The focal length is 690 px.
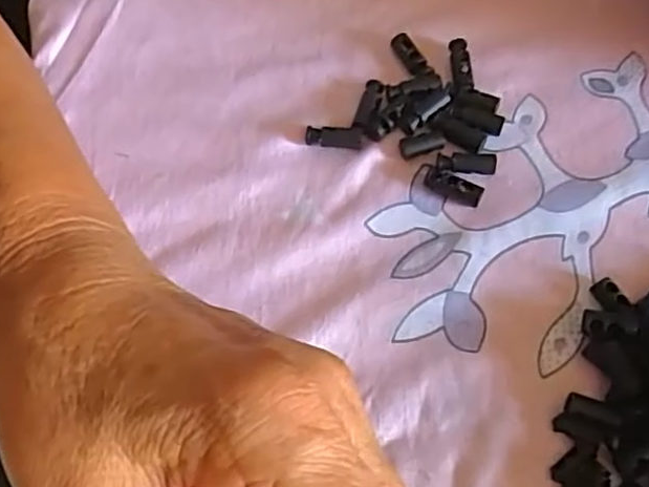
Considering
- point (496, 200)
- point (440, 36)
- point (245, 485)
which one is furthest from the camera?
point (440, 36)

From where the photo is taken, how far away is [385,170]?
293 millimetres

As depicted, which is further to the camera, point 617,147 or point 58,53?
point 58,53

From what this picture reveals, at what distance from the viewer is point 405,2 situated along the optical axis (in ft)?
1.088

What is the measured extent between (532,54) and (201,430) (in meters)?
0.243

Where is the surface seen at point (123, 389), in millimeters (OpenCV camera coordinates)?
(-44, 32, 152)

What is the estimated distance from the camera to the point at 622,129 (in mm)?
294

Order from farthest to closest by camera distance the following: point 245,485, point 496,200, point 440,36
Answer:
point 440,36 → point 496,200 → point 245,485

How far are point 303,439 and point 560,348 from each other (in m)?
0.146

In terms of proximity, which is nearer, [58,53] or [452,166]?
[452,166]

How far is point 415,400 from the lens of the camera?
25.0cm

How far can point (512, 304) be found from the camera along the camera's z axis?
264mm

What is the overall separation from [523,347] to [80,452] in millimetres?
166

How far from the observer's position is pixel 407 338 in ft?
0.857

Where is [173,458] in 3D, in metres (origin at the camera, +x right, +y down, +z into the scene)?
(-0.033, 0.046, 0.150)

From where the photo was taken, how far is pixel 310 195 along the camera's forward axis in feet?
0.948

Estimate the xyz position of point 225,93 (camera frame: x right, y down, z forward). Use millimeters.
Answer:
(-45, -68, 315)

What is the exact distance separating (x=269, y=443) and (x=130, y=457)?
0.111 feet

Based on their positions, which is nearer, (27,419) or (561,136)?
(27,419)

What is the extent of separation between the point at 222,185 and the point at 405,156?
79 millimetres

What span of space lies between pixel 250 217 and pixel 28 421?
0.145m

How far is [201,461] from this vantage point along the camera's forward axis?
147 millimetres

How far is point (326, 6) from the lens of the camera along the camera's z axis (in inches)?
13.04
